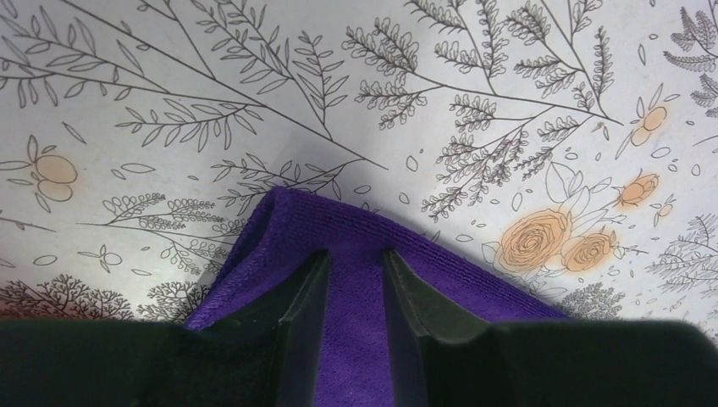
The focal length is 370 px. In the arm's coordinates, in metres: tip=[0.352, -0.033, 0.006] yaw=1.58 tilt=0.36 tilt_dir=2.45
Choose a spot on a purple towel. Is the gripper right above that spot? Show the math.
Purple towel: at (300, 224)
Where the gripper would land: (354, 255)
Offset right in the picture ~ -0.021 m
Offset up in the picture ~ 0.020 m
Picture right, in the arm's axes = (cos(yaw), sin(yaw)) = (cos(1.58), sin(1.58)) = (-0.009, 1.000)
Picture up, in the arm's axes = (-sin(yaw), cos(yaw)) = (-1.000, -0.009)
Move = offset right * picture right + offset up * picture up = -0.021 * (-0.009, 1.000) + 0.020 * (-1.000, -0.009) = (-0.020, -0.021) m
Target = tip + move = (0.352, -0.033) + (-0.020, -0.021) = (0.332, -0.054) m
Length of the move = sqrt((-0.020)**2 + (-0.021)**2) = 0.029 m
Lined up (within 0.02 m)? 0.029 >= 0.02, so no
